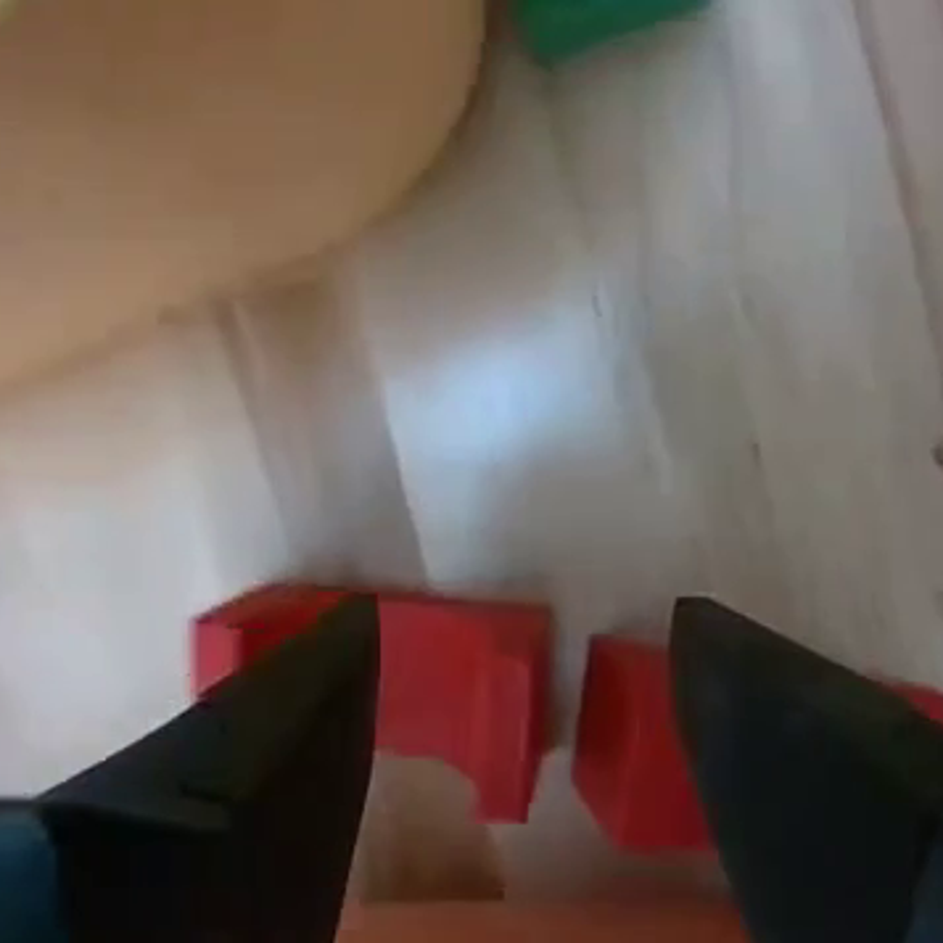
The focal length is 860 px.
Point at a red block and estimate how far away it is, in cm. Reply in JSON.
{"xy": [635, 783], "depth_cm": 14.6}
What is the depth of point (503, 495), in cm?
16.6
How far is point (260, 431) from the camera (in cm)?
17.5
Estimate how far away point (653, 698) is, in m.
0.148
